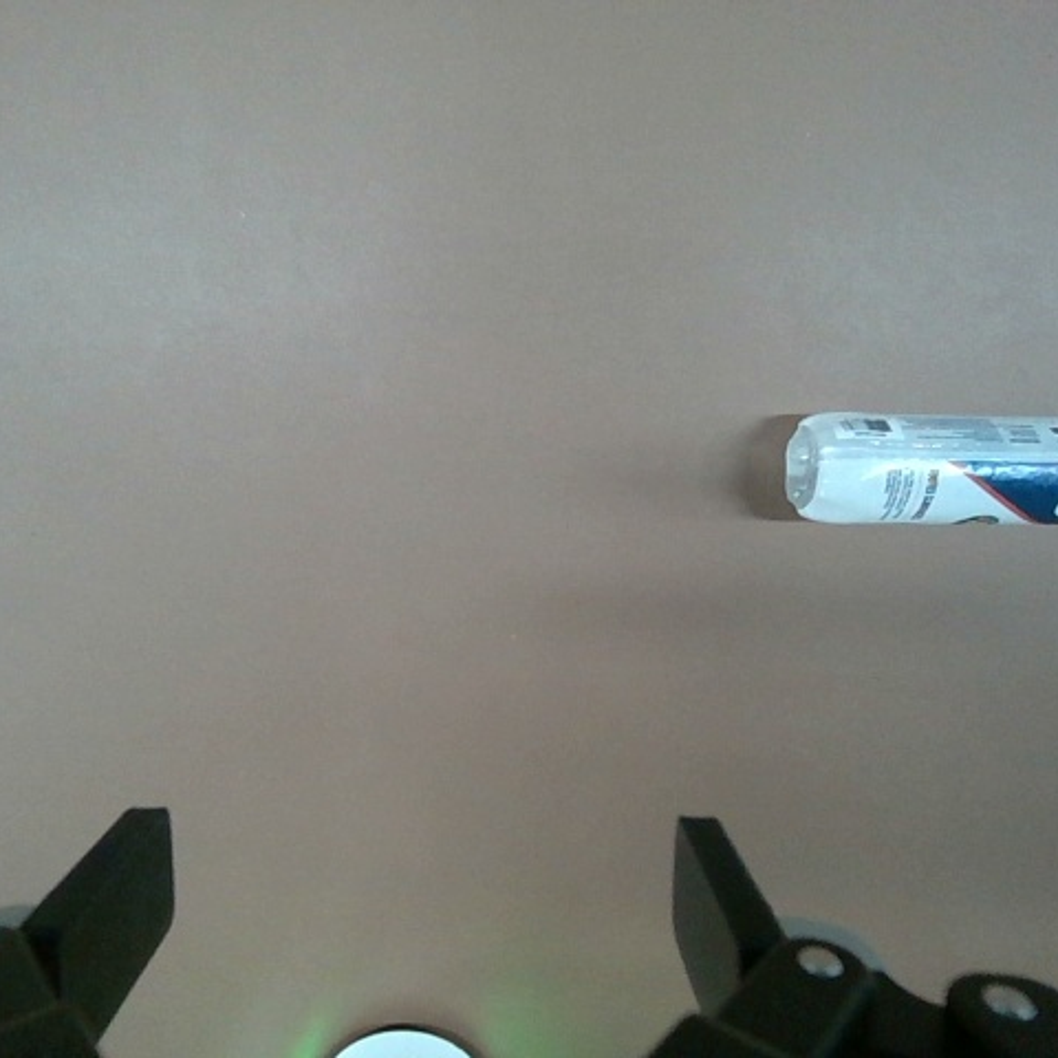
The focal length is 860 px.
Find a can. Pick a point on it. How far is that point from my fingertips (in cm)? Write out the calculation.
Where the fingertips would meet: at (425, 861), depth ≈ 16.4 cm
Can: at (860, 468), depth ≈ 54.8 cm
Forward = object depth - fingertip depth = 54.8 - 16.4 = 38.4 cm
Right of the fingertips ≈ 25.6 cm
Down from the fingertips ≈ -10.7 cm
Distance = √(forward² + right² + down²) = √(38.4² + 25.6² + (-10.7)²) = 47.4 cm
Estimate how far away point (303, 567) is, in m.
0.631
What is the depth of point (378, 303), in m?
0.594
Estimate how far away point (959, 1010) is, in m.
0.095
